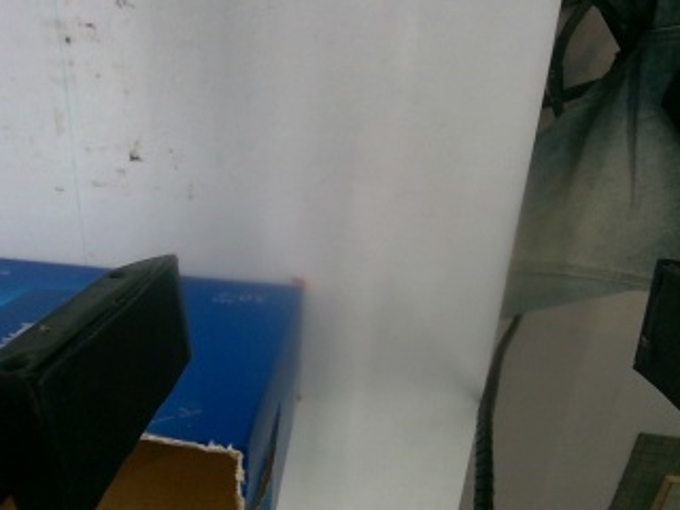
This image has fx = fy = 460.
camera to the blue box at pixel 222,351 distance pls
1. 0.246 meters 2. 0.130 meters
1

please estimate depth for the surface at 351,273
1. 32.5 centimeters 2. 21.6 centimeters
1

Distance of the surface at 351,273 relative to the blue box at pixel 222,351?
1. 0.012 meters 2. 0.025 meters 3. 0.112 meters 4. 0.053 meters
3

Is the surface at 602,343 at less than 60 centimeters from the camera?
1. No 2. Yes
1

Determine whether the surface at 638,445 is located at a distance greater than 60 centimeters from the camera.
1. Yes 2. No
1

